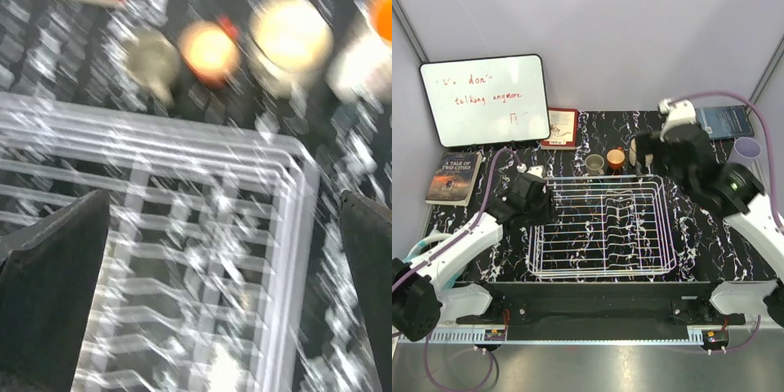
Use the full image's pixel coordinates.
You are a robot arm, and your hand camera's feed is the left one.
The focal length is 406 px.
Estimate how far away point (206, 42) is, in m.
0.504
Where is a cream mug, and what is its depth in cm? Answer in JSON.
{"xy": [289, 36], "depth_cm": 48.1}
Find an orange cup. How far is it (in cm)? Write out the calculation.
Location: (208, 50)
Edge pixels: (190, 68), (226, 35)
Span in pixels = sqrt((226 - 190)^2 + (68 - 35)^2) = 49 px
Real span: about 6.3 cm
Distance = focal length * real span / span in pixels = 406 * 6.3 / 49 = 52.2 cm
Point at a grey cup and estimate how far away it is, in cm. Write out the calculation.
Location: (150, 59)
Edge pixels: (136, 83), (174, 46)
Span in pixels = sqrt((174 - 136)^2 + (83 - 46)^2) = 53 px
Real span: about 6.6 cm
Distance = focal length * real span / span in pixels = 406 * 6.6 / 53 = 50.6 cm
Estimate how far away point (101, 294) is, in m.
0.476
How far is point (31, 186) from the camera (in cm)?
51.3
